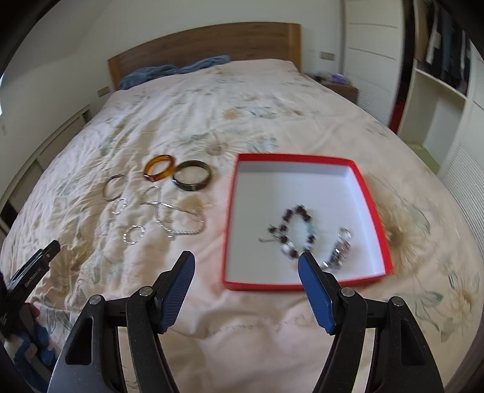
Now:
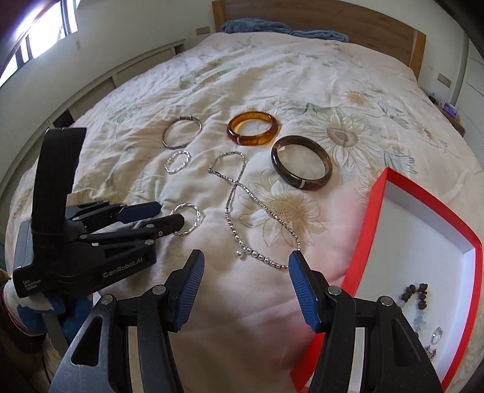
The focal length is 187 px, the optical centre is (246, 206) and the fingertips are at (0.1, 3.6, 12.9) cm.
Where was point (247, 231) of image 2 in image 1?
[171, 224]
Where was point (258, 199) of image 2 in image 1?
[172, 206]
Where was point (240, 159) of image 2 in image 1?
[156, 190]
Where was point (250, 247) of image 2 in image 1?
[175, 231]
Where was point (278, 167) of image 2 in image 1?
[178, 184]
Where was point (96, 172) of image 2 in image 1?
[66, 232]
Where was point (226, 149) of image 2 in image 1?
[146, 187]
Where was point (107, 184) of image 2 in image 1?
[77, 237]
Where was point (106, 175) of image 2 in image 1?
[74, 232]
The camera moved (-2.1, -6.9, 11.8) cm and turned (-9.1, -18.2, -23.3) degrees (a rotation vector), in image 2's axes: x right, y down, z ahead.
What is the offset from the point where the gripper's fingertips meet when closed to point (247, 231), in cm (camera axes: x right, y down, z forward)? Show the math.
Same point in image 1: (171, 224)
Lens distortion: small
With the camera's turn undone = (171, 224) rotated by (9.1, 18.2, 23.3) degrees = (237, 177)
Disparity in y = 177 - 231 = -54 px
Pixels from centre = 177 - 206 = -29 px
Depth = (focal length × move down - pixels from centre × move ahead) / disparity = (187 × (-6.9) - (-29) × 11.8) / (-54) = (-1290.3 - (-342.2)) / (-54) = -948.1 / (-54) = 17.6 cm
Right of the camera = (x - centre x) × depth / focal length = (247 - 246) × 17.6 / 187 = 0.1 cm
Down from the camera = (y - centre y) × depth / focal length = (231 - 206) × 17.6 / 187 = 2.4 cm
From the fingertips = (right, down, depth) - fingertips = (0.1, 2.4, 17.6) - (0.1, 3.6, 12.9) = (0.0, -1.2, 4.7) cm
Would the fingertips close on that exact spot? no
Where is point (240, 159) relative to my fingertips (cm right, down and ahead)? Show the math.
Same point in image 1: (156, 190)
Lens distortion: too large to triangulate
Depth ≈ 23.1 cm
Right of the camera = (x - centre x) × depth / focal length = (240 - 246) × 23.1 / 187 = -0.7 cm
Down from the camera = (y - centre y) × depth / focal length = (159 - 206) × 23.1 / 187 = -5.8 cm
From the fingertips = (right, down, depth) - fingertips = (-0.7, -5.8, 23.1) - (0.1, 3.6, 12.9) = (-0.8, -9.4, 10.2) cm
Would the fingertips close on that exact spot? no
